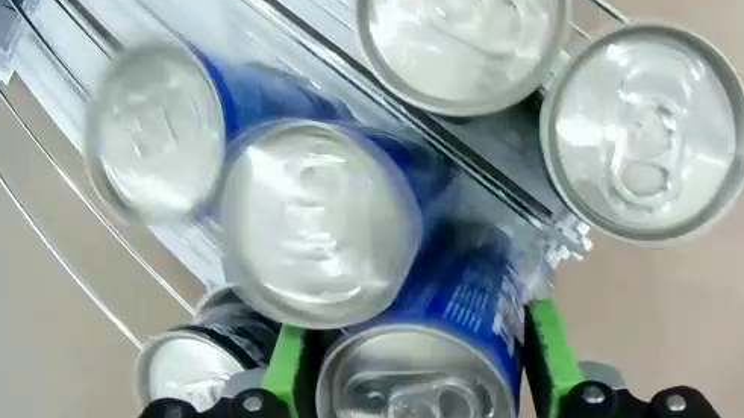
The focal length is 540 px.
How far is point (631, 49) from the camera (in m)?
0.120
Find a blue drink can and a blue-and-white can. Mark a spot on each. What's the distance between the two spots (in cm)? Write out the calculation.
Blue drink can: pixel (418, 383), depth ≈ 11.2 cm
Blue-and-white can: pixel (328, 205), depth ≈ 13.1 cm
Difference in the image plane ≈ 4.4 cm
Depth difference = 13.1 − 11.2 = 1.9 cm
Total distance = √(difference in the image plane² + depth difference²) = √(4.4² + 1.9²) = 4.8 cm
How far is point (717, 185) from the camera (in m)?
0.120
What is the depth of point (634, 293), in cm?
25.6
